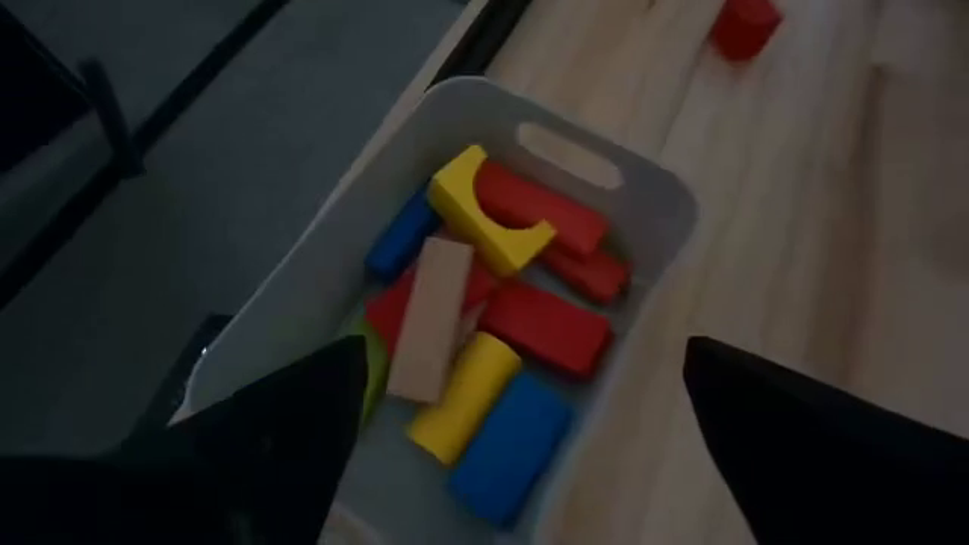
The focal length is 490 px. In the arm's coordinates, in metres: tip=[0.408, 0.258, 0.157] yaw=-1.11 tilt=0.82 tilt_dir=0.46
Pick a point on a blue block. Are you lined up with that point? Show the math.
Blue block: at (509, 453)
Where the gripper would land if it went straight down: (509, 443)
Gap right in the picture ≈ -0.001 m
Gap up in the picture ≈ -0.004 m
Picture right, in the arm's axes = (cos(yaw), sin(yaw)) = (cos(-1.11), sin(-1.11)) = (0.445, -0.896)
Picture up, in the arm's axes = (-sin(yaw), cos(yaw)) = (0.896, 0.445)
Move = gap right × picture right + gap up × picture up = -0.001 × (0.445, -0.896) + (-0.004) × (0.896, 0.445) = (-0.004, -0.001) m
New position = tip + move = (0.408, 0.258) + (-0.004, -0.001) = (0.404, 0.257) m
Length of the move = √((-0.004)² + (-0.001)²) = 0.004 m
Lined up (within 0.02 m)? 0.004 < 0.02, so yes
